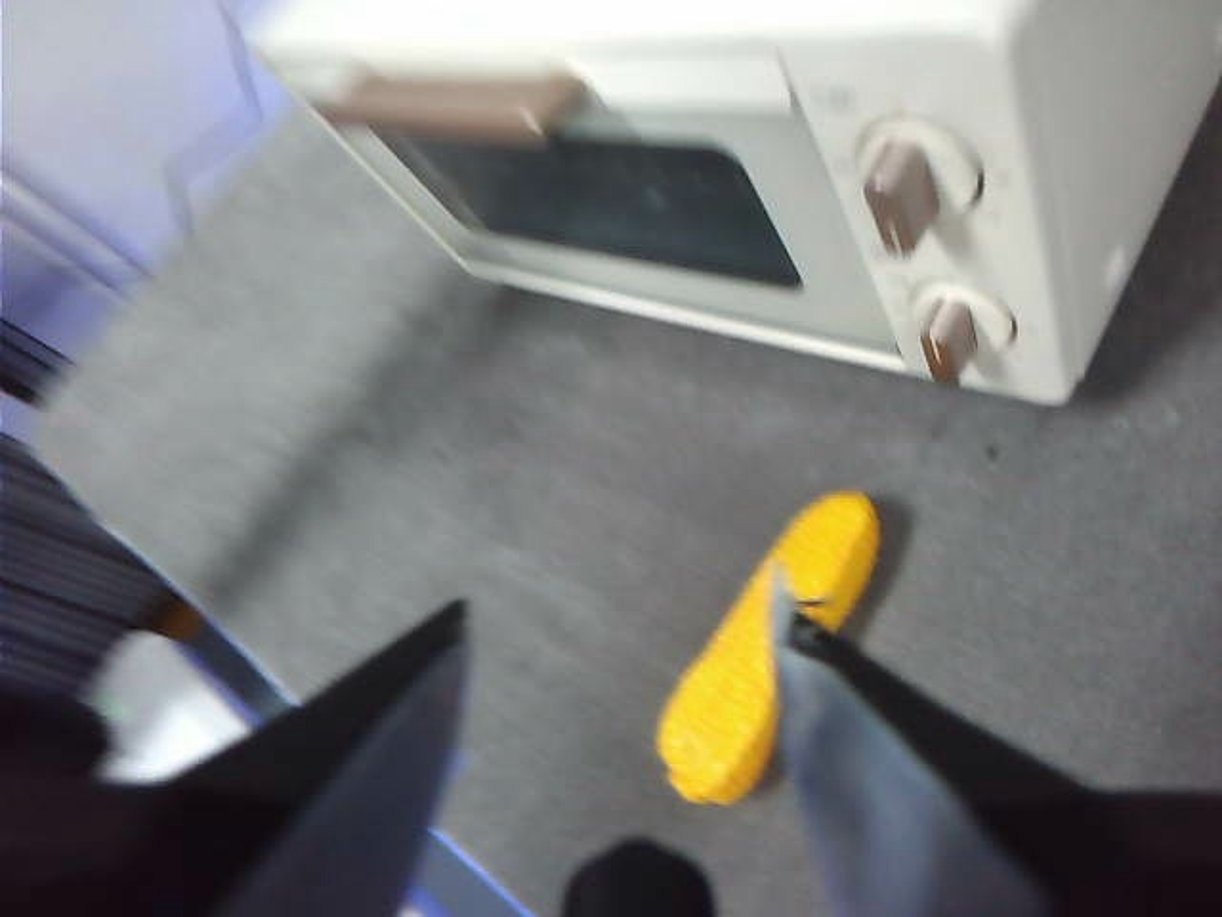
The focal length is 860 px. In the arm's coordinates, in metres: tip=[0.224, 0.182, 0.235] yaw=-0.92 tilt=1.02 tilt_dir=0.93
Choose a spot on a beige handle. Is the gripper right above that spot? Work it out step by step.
Beige handle: at (455, 109)
Where the gripper would land: (880, 857)
Gap right in the image ≈ -0.081 m
Gap up in the image ≈ 0.216 m
Image right, in the arm's axes = (cos(yaw), sin(yaw)) = (cos(-0.92), sin(-0.92)) = (0.606, -0.796)
Image up, in the arm's axes = (-sin(yaw), cos(yaw)) = (0.796, 0.606)
Move = gap right · image right + gap up · image up = -0.081 · (0.606, -0.796) + 0.216 · (0.796, 0.606) = (0.123, 0.195) m
Target = tip + move = (0.224, 0.182) + (0.123, 0.195) = (0.347, 0.377) m
Distance to move = √(0.123² + 0.195²) = 0.231 m
Lined up (within 0.02 m)? 0.231 ≥ 0.02, so no
